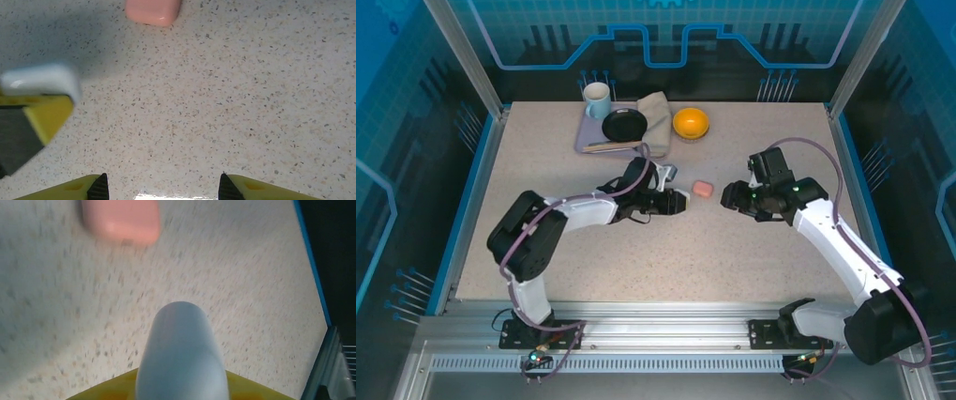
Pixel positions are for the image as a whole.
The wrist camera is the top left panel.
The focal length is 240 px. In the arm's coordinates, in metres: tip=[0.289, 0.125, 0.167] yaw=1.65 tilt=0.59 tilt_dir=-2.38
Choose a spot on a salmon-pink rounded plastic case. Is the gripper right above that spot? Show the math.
Salmon-pink rounded plastic case: at (153, 1)
Going straight down, the gripper lands at: (226, 129)
Offset right in the image ≈ -0.064 m
Offset up in the image ≈ 0.127 m
Image right, in the arm's axes = (cos(yaw), sin(yaw)) = (cos(1.65), sin(1.65)) = (-0.079, 0.997)
Image up, in the arm's axes = (-sin(yaw), cos(yaw)) = (-0.997, -0.079)
Move = offset right × image right + offset up × image up = -0.064 × (-0.079, 0.997) + 0.127 × (-0.997, -0.079) = (-0.122, -0.074) m
New position = tip + move = (0.289, 0.125) + (-0.122, -0.074) = (0.167, 0.051) m
Distance to move = √((-0.122)² + (-0.074)²) = 0.143 m
Lined up (within 0.02 m)? 0.143 ≥ 0.02, so no
